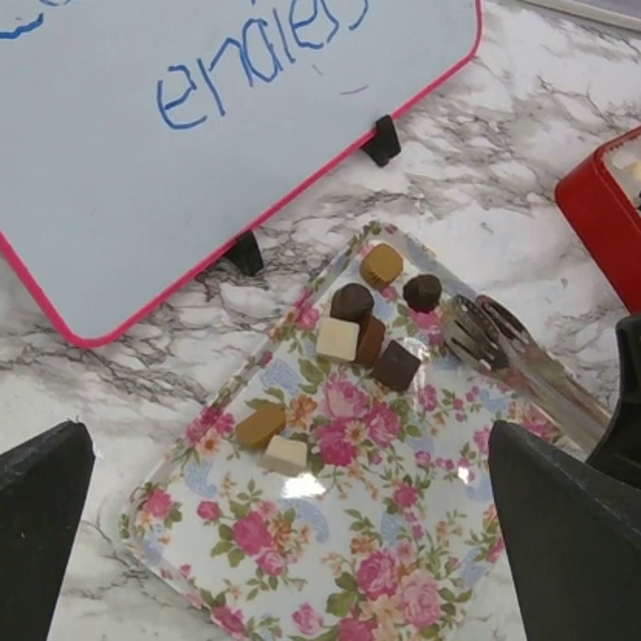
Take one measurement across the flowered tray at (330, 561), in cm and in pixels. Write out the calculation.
Real size ≈ 24.4 cm
Edge pixels: (237, 639), (467, 368)
Size in the image = √((467 - 237)² + (639 - 368)²) = 355 px
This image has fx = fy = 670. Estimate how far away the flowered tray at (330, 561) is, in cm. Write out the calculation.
Depth = focal length × real size / size in the image = 670 × 24.4 / 355 = 46.1 cm
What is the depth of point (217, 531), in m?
0.415
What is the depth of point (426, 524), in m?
0.455
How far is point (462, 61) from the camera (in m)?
0.553
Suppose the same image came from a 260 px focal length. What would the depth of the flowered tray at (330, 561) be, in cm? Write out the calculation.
Depth = focal length × real size / size in the image = 260 × 24.4 / 355 = 17.9 cm
